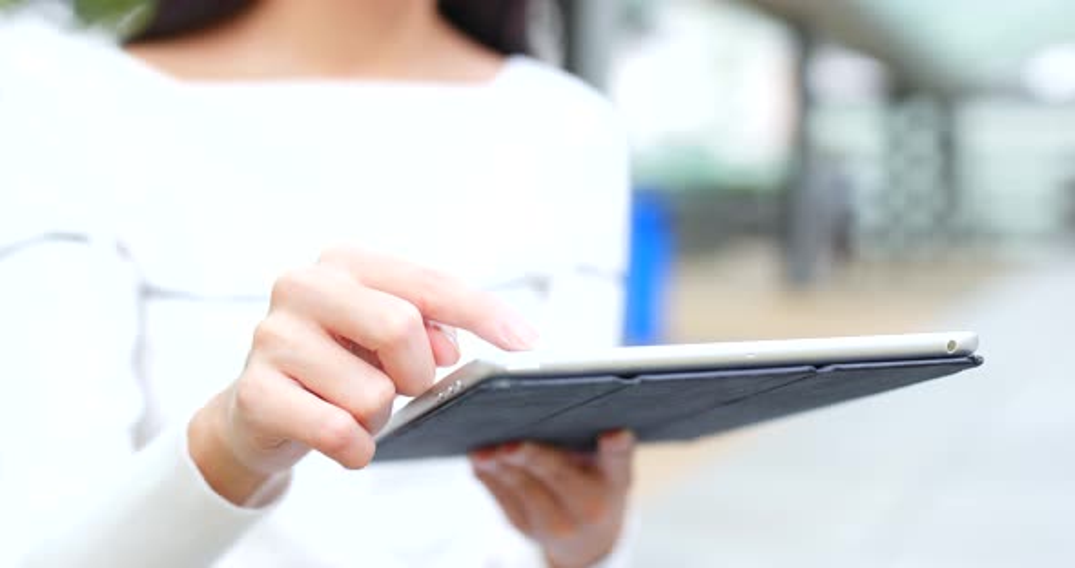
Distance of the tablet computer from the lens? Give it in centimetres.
70.7
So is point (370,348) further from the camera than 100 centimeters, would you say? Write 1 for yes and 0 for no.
0
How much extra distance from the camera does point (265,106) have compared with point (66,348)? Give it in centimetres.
15.3
